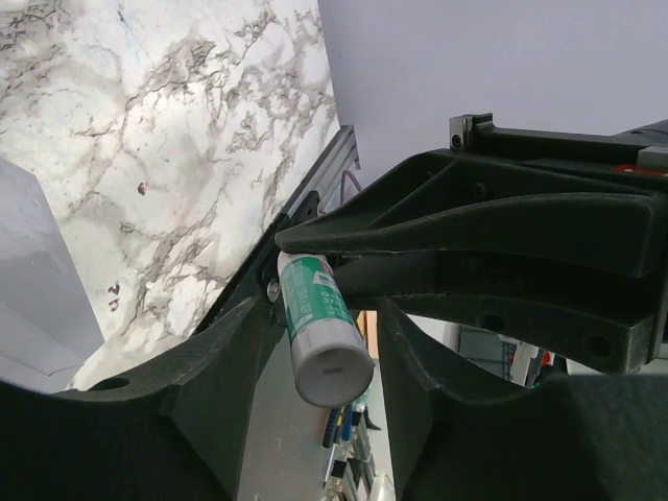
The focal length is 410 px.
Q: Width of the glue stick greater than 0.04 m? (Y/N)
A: N.
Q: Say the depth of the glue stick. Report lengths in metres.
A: 0.101
